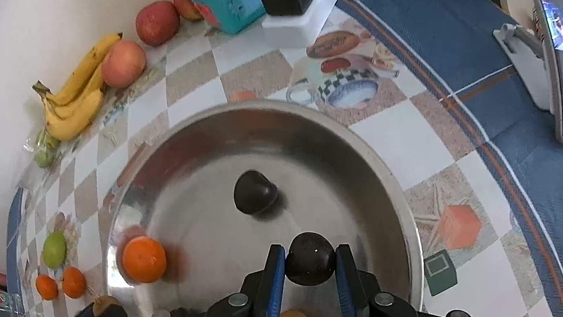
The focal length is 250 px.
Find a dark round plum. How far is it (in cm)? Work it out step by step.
Location: (310, 264)
Endpoints: (307, 286), (315, 232)
Size in the image = √((315 - 307)² + (286 - 232)²) = 55 px
Real size ≈ 2.7 cm
Distance = focal length × real size / size in the image = 250 × 2.7 / 55 = 12.3 cm
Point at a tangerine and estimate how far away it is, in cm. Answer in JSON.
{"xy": [144, 259], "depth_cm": 15.5}
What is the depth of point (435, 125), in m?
0.167
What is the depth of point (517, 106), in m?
0.156
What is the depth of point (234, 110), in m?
0.170
